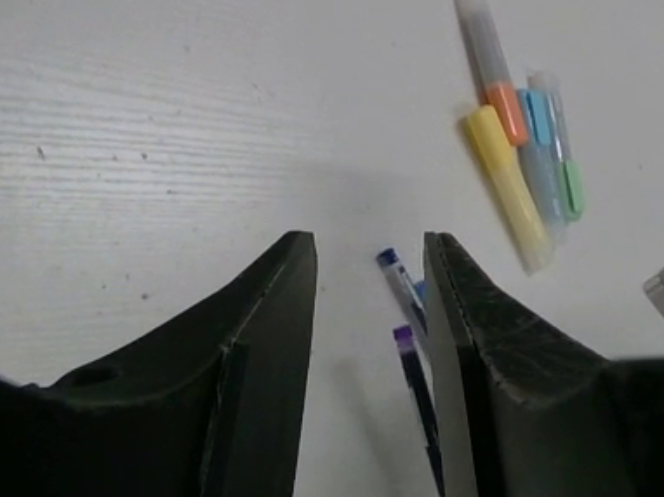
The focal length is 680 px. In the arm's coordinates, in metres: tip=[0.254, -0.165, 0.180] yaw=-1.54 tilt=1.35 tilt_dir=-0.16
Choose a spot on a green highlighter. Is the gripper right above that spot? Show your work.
Green highlighter: at (546, 82)
Where the gripper would land: (98, 338)
Offset right in the image ~ 0.303 m
Offset up in the image ~ 0.224 m
Image right, in the arm's axes = (cos(yaw), sin(yaw)) = (cos(-1.54), sin(-1.54)) = (0.031, -1.000)
Image up, in the arm's axes = (-sin(yaw), cos(yaw)) = (1.000, 0.031)
Move = offset right * image right + offset up * image up = 0.303 * (0.031, -1.000) + 0.224 * (1.000, 0.031) = (0.233, -0.296) m
New position = tip + move = (0.254, -0.165) + (0.233, -0.296) = (0.487, -0.461) m
Length of the move = sqrt(0.233**2 + (-0.296)**2) = 0.377 m
Lined up (within 0.02 m)? 0.377 >= 0.02, so no
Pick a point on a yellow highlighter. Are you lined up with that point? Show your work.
Yellow highlighter: at (496, 152)
Where the gripper would land: (98, 338)
Offset right in the image ~ 0.231 m
Offset up in the image ~ 0.142 m
Image right, in the arm's axes = (cos(yaw), sin(yaw)) = (cos(-1.54), sin(-1.54)) = (0.031, -1.000)
Image up, in the arm's axes = (-sin(yaw), cos(yaw)) = (1.000, 0.031)
Move = offset right * image right + offset up * image up = 0.231 * (0.031, -1.000) + 0.142 * (1.000, 0.031) = (0.149, -0.227) m
New position = tip + move = (0.254, -0.165) + (0.149, -0.227) = (0.403, -0.392) m
Length of the move = sqrt(0.149**2 + (-0.227)**2) = 0.272 m
Lined up (within 0.02 m)? 0.272 >= 0.02, so no
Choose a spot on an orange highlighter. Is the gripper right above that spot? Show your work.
Orange highlighter: at (471, 7)
Where the gripper would land: (98, 338)
Offset right in the image ~ 0.220 m
Offset up in the image ~ 0.254 m
Image right, in the arm's axes = (cos(yaw), sin(yaw)) = (cos(-1.54), sin(-1.54)) = (0.031, -1.000)
Image up, in the arm's axes = (-sin(yaw), cos(yaw)) = (1.000, 0.031)
Move = offset right * image right + offset up * image up = 0.220 * (0.031, -1.000) + 0.254 * (1.000, 0.031) = (0.261, -0.212) m
New position = tip + move = (0.254, -0.165) + (0.261, -0.212) = (0.515, -0.377) m
Length of the move = sqrt(0.261**2 + (-0.212)**2) = 0.336 m
Lined up (within 0.02 m)? 0.336 >= 0.02, so no
